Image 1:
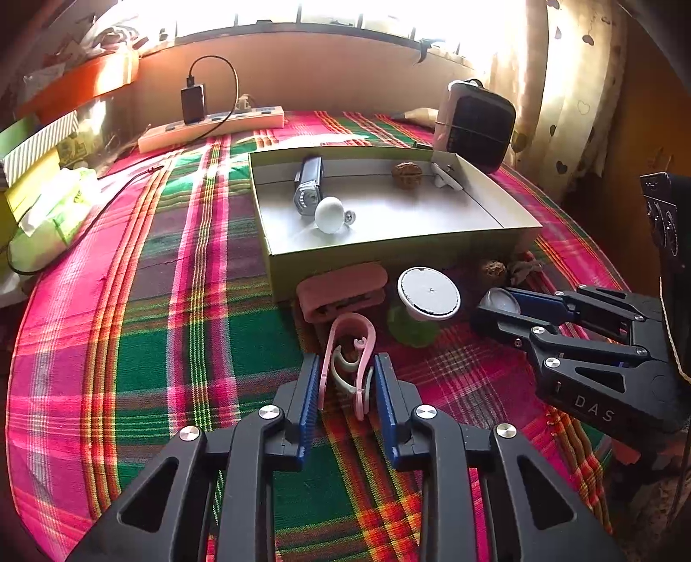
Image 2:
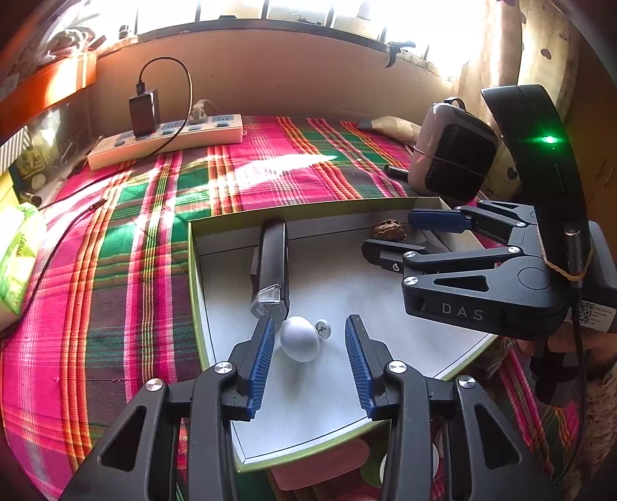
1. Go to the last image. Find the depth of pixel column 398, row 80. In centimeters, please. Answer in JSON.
{"answer_cm": 43.4}
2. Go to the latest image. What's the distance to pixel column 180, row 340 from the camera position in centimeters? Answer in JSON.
{"answer_cm": 12.6}
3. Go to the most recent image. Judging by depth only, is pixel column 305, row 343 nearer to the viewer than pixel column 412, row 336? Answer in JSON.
{"answer": true}
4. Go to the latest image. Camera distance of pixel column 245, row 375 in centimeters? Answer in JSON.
{"answer_cm": 7.2}
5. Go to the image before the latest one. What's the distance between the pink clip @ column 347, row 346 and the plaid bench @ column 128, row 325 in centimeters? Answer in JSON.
{"answer_cm": 13.6}
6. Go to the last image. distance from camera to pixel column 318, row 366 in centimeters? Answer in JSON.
{"answer_cm": 13.1}
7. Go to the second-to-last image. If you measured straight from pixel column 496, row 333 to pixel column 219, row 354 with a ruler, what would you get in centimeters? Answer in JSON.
{"answer_cm": 15.4}
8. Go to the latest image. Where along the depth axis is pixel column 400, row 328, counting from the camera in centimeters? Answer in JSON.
{"answer_cm": 15.6}
